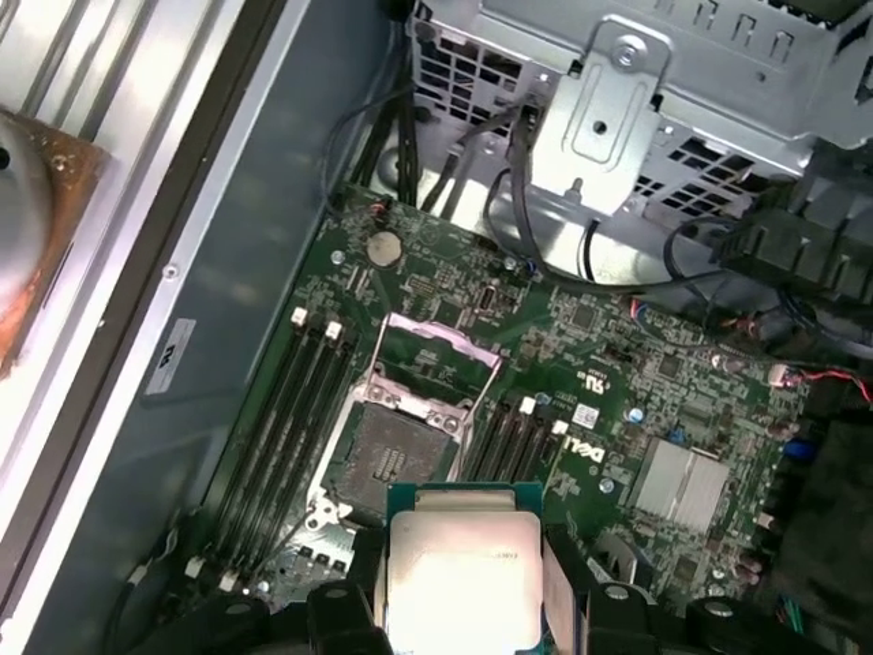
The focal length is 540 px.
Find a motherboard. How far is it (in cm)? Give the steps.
Position in the image: (426, 358)
Opposite edges: (256, 373), (741, 561)
Apparent size = √((741 - 256)² + (561 - 373)²) = 520 px
Physical size ≈ 30.1 cm
Distance from the camera = focal length × physical size / apparent size = 540 × 30.1 / 520 = 31.3 cm
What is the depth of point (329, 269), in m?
0.316
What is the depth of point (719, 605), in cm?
10.4
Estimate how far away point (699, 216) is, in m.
0.325
